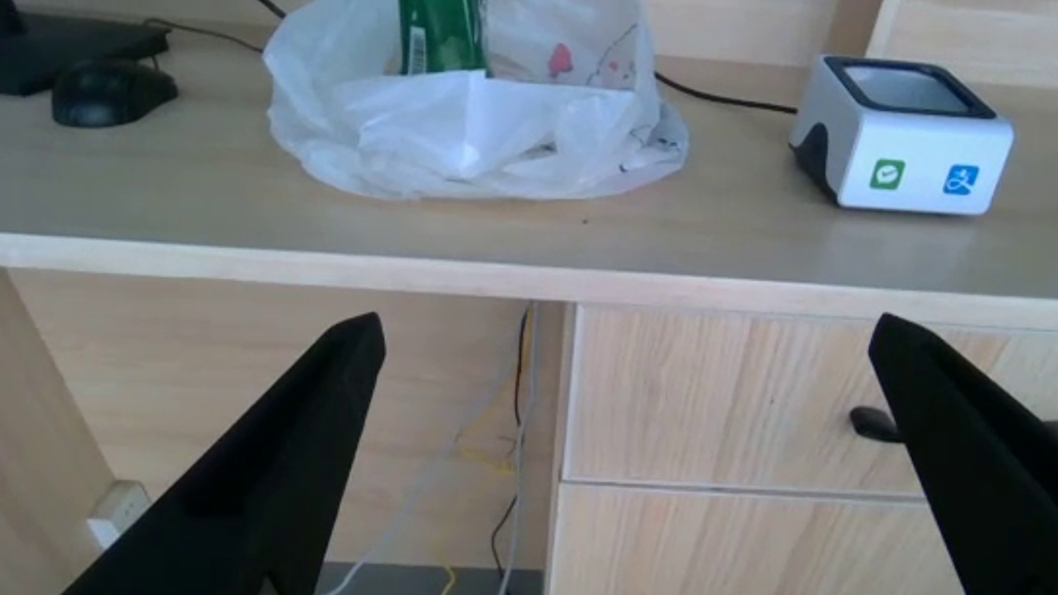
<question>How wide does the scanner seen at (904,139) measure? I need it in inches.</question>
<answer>It measures about 5.1 in.</answer>
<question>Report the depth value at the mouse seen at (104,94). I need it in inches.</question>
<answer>It's roughly 16.2 in from the lens.</answer>
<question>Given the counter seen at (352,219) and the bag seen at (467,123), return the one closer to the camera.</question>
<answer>Closer: the bag</answer>
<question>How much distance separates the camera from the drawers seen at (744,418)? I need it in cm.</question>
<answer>The drawers seen at (744,418) sits about 35.8 cm away.</answer>
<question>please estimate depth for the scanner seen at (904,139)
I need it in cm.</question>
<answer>35.3 cm, roughly.</answer>
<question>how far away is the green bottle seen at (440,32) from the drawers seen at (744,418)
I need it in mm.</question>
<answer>About 322 mm apart.</answer>
